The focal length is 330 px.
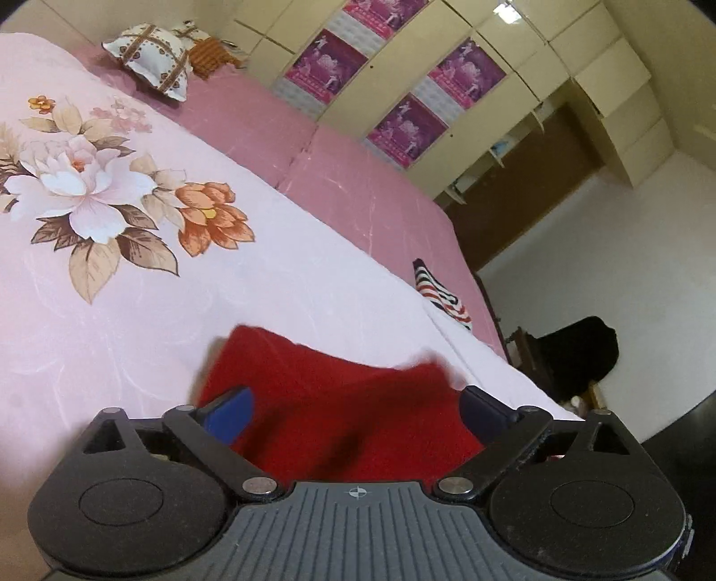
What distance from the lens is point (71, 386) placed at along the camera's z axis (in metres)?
0.103

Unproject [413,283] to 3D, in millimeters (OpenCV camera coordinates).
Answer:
(170, -94, 1016)

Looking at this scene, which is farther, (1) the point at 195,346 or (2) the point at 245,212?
(2) the point at 245,212

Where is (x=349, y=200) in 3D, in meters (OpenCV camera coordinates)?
(-0.024, -0.358, 1.031)

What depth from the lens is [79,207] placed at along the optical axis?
14.3cm

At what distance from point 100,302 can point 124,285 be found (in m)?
0.018

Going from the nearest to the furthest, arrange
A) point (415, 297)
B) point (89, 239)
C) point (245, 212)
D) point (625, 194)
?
point (89, 239) → point (245, 212) → point (415, 297) → point (625, 194)

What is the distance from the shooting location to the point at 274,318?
21.0cm

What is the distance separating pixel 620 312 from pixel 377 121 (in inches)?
92.51

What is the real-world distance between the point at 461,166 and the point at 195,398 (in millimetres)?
2649

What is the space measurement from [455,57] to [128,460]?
2.531 metres

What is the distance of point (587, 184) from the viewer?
8.913ft

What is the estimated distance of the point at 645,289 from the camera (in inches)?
76.27

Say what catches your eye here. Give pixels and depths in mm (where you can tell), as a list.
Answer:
- striped folded cloth (441, 293): 1069 mm
- pink mattress (358, 188): 1169 mm
- dark chair (577, 353): 2132 mm
- floral bedsheet (134, 286): 151 mm
- small red knit garment (331, 402)

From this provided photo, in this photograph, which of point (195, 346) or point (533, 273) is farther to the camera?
point (533, 273)

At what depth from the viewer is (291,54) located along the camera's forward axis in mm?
1755

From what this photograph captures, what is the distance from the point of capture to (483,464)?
6.9cm

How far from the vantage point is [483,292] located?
3543 mm
